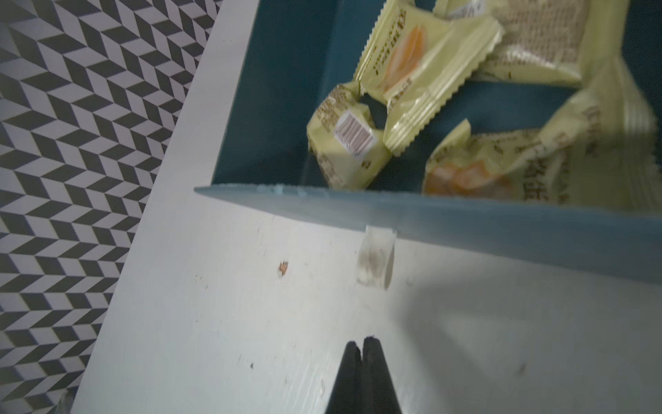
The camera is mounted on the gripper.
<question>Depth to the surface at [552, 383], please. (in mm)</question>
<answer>Around 83 millimetres</answer>
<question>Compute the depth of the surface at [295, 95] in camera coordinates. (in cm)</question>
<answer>Around 15.6 centimetres</answer>
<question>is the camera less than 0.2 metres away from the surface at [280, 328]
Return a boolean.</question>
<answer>True</answer>
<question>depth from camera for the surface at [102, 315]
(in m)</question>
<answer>Around 0.413 metres</answer>
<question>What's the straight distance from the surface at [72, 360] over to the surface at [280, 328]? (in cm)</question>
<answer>Around 51.1 centimetres</answer>
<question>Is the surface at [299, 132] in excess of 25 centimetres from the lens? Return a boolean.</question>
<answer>False</answer>
